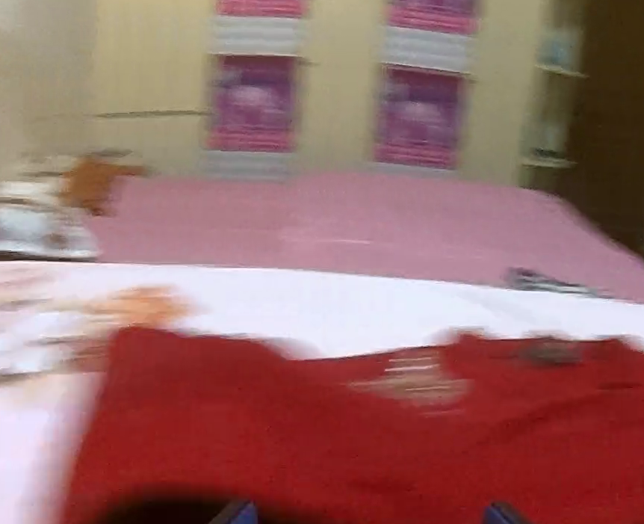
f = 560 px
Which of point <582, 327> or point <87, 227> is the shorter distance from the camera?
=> point <582, 327>
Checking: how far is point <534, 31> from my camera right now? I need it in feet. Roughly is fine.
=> 7
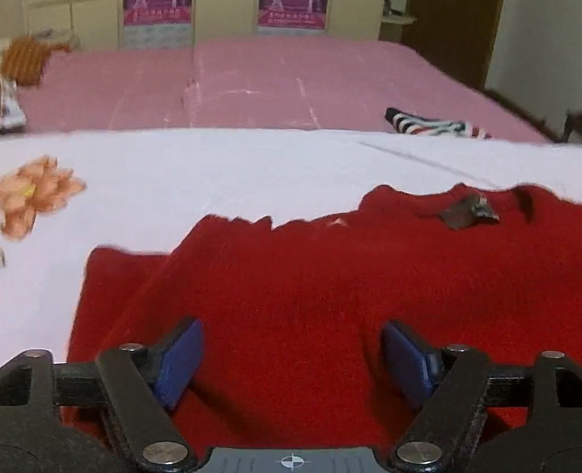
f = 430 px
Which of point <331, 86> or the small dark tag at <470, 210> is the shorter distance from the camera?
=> small dark tag at <470, 210>
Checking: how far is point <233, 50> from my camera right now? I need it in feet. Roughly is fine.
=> 5
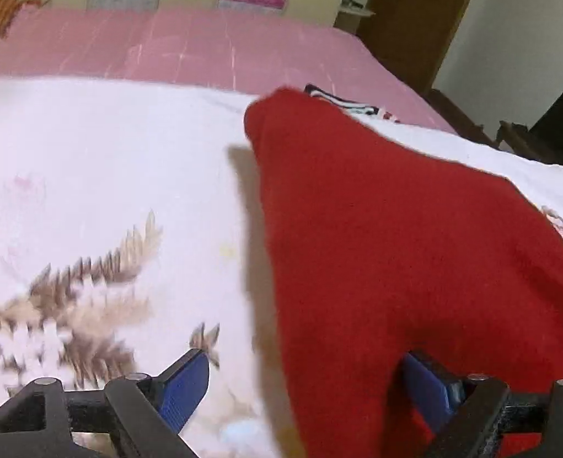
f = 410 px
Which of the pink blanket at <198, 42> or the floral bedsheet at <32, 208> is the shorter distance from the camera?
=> floral bedsheet
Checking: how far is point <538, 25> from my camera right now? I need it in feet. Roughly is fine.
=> 7
